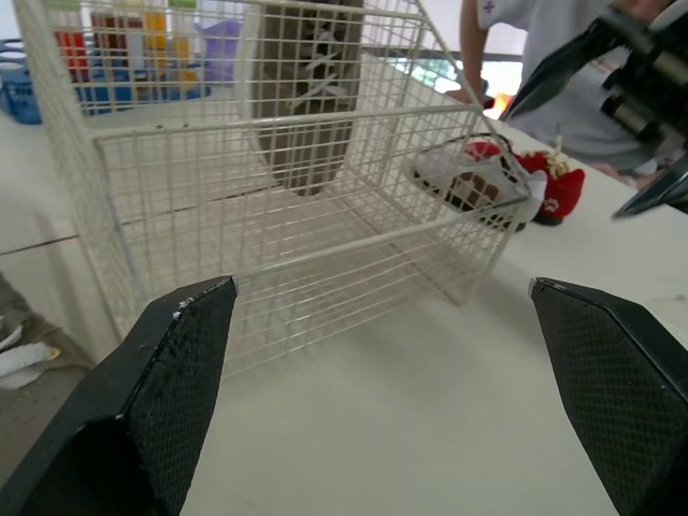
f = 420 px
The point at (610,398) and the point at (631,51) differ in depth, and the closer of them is the point at (610,398).
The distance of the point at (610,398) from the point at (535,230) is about 454 millimeters.
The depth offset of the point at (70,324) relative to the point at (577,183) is -214 millimeters.
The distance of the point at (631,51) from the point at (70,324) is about 359 millimeters.
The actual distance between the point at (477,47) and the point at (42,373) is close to 1133 millimeters.
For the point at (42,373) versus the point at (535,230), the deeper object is the point at (535,230).
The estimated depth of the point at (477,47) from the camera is 1051 millimeters.
